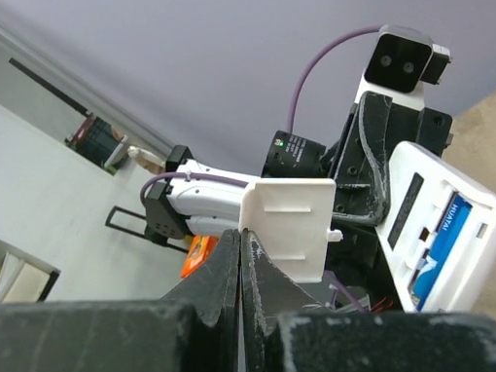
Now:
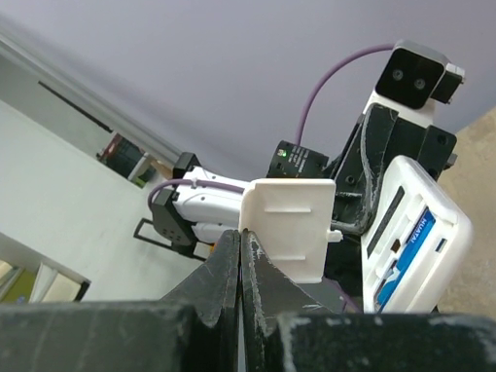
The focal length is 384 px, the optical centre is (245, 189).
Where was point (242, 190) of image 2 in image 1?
[239, 183]
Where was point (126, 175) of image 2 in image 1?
[100, 162]
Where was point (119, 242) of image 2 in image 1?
[89, 231]
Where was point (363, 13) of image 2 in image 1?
[359, 1]
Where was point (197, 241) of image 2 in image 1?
[189, 234]
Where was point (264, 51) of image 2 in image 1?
[256, 36]
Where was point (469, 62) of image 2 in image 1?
[459, 55]
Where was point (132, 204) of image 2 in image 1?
[104, 192]
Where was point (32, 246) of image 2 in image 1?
out of view
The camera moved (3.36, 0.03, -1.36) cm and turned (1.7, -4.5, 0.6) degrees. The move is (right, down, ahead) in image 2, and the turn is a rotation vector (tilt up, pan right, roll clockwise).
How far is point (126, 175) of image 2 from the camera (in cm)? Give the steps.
Same point in image 1: (100, 162)
Lens distortion: small
Without the rotation = (100, 162) rotated by (-1.7, 4.5, -0.6) degrees = (134, 175)
Parallax in x = 134 - 126 = 8 px, too small to triangulate
Estimated depth ≈ 300.4 cm
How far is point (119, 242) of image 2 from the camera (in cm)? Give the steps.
Same point in image 1: (89, 231)
Lens distortion: small
Without the rotation = (89, 231) rotated by (-1.7, 4.5, -0.6) degrees = (123, 243)
Parallax in x = 123 - 119 = 4 px, too small to triangulate
Estimated depth ≈ 257.6 cm
